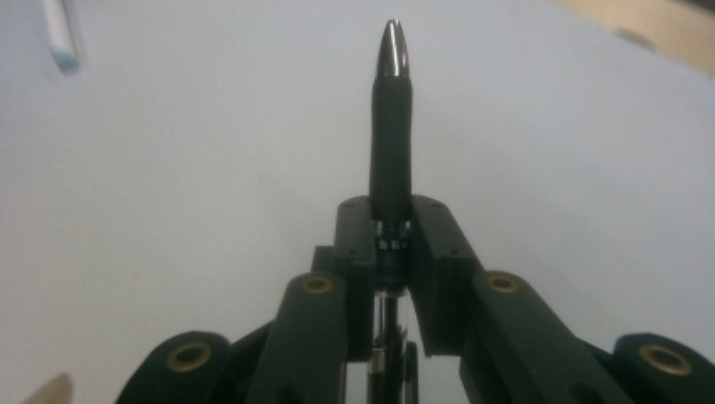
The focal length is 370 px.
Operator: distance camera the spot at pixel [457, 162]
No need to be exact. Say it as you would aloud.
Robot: Twenty-one centimetres
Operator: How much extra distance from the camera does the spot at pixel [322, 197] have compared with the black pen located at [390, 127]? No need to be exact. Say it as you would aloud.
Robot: Ten centimetres
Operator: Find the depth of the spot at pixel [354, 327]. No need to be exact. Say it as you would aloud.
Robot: Eight centimetres
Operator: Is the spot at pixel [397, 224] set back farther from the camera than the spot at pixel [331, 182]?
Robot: Nope
